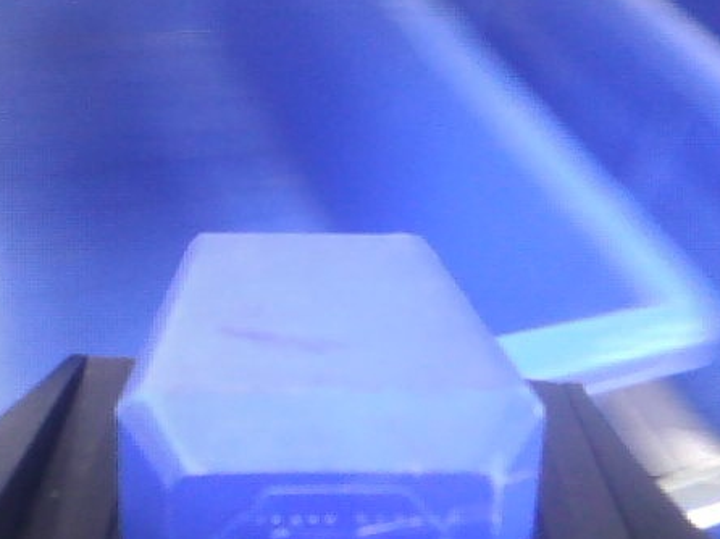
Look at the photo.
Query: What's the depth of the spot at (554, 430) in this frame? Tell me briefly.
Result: The camera is separated from the spot at (554, 430) by 0.101 m.
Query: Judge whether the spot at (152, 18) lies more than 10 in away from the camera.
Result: Yes.
